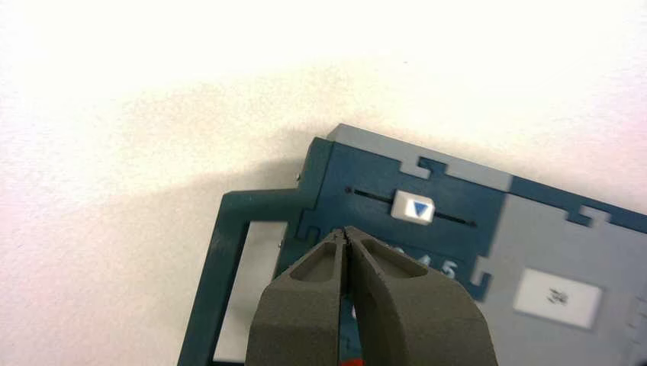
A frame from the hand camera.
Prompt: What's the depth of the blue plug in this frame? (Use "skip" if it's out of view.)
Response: skip

